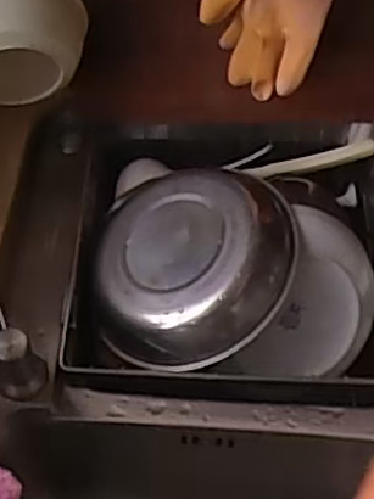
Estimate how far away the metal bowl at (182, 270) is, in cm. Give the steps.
Opposite edges: (92, 269), (295, 269)
Physical span ≈ 18.7 cm
Apparent span = 295 - 92 = 203 px
Focal length ≈ 760 px
Depth = focal length × physical span / apparent span = 760 × 18.7 / 203 = 70.0 cm
